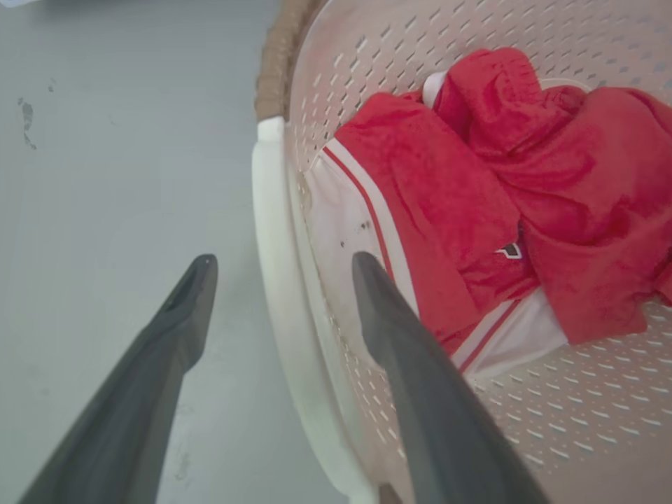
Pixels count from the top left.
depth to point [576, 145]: 20 centimeters
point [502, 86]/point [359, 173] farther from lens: Point [359, 173]
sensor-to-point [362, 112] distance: 24 centimeters
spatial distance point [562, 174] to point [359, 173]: 12 centimeters
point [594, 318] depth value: 23 centimeters
